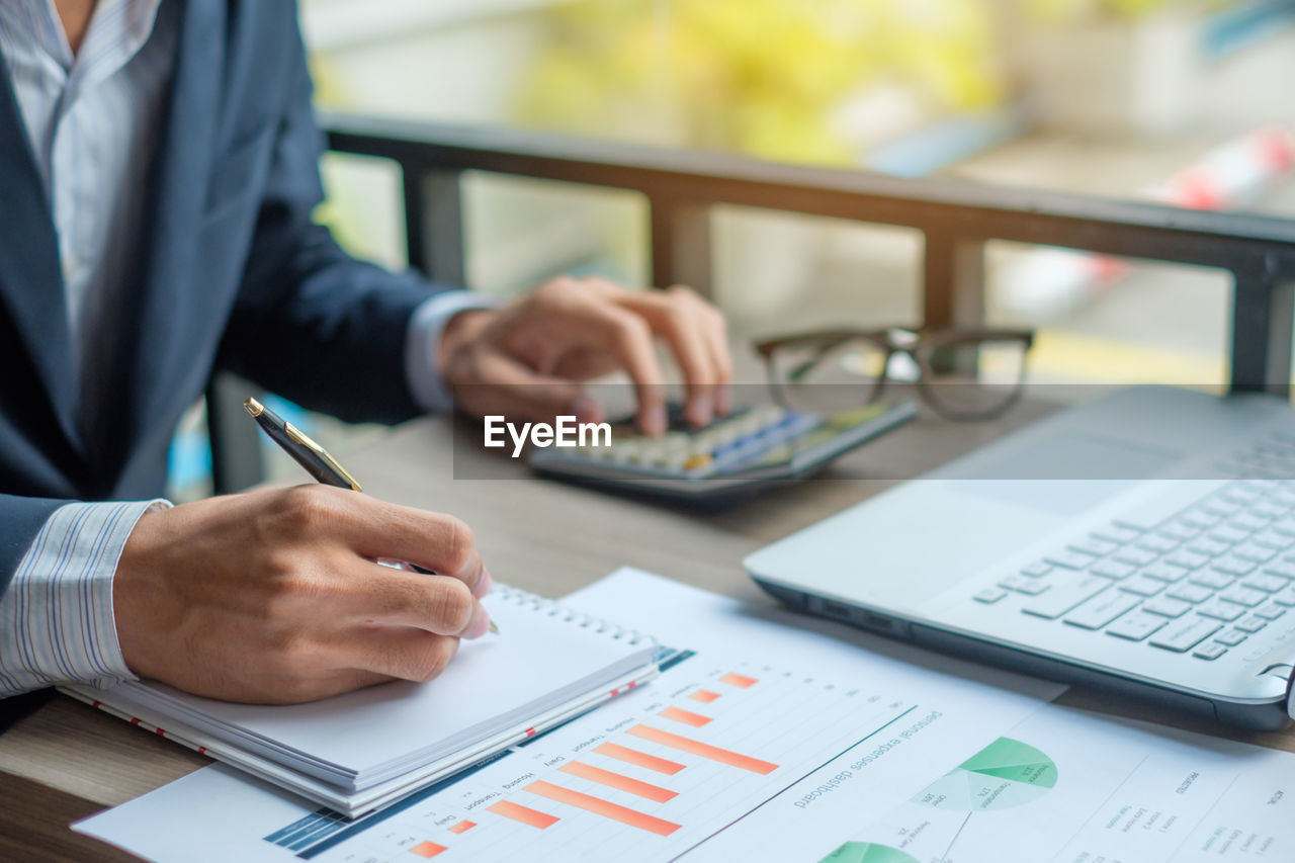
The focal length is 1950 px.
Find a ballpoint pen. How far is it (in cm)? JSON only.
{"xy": [311, 457], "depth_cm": 70.2}
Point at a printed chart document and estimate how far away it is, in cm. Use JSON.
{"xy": [643, 757], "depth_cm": 65.0}
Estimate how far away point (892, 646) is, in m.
0.72
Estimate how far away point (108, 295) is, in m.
0.94
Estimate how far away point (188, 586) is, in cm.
66.7
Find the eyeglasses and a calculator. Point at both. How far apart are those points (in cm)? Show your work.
Eyeglasses: pixel (900, 360), depth ≈ 98.6 cm
Calculator: pixel (719, 452), depth ≈ 87.6 cm
Offset in the image plane ≈ 10.6 cm
Depth offset = 98.6 - 87.6 = 11.0 cm
Total distance = √(offset in the image plane² + depth offset²) = √(10.6² + 11.0²) = 15.3 cm
